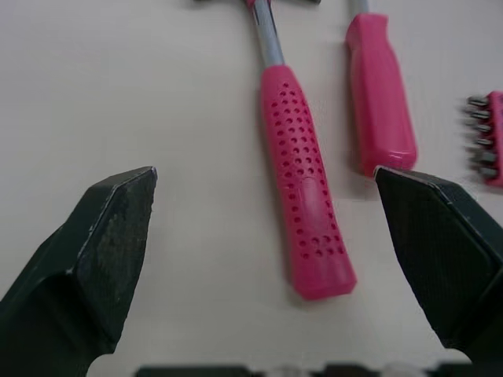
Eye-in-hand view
Q1. If rows were numbered upward starting from the bottom edge, which of the handle or the thin metal shaft would be in a lower-numbered row?
A1. the handle

Q2. Moving straight at a fixed speed, which of the thin metal shaft or the handle would take the camera fewer seconds to touch?
A2. the handle

